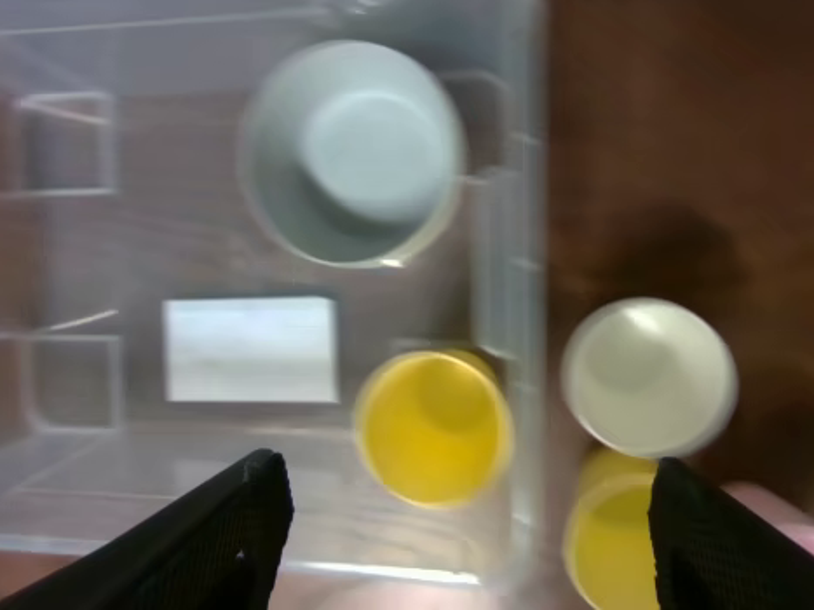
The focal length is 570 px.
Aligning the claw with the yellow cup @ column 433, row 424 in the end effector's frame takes 2.0 centimetres to the left and 15.5 centimetres down.
